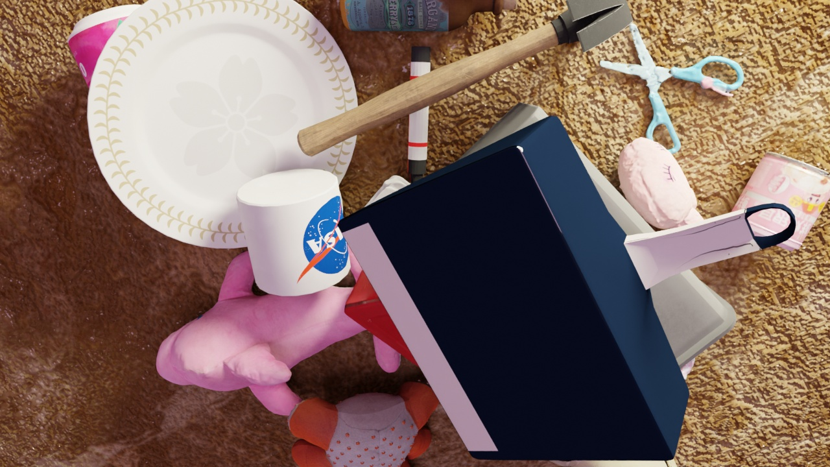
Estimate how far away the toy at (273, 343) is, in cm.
60.7
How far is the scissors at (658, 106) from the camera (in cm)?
57.6
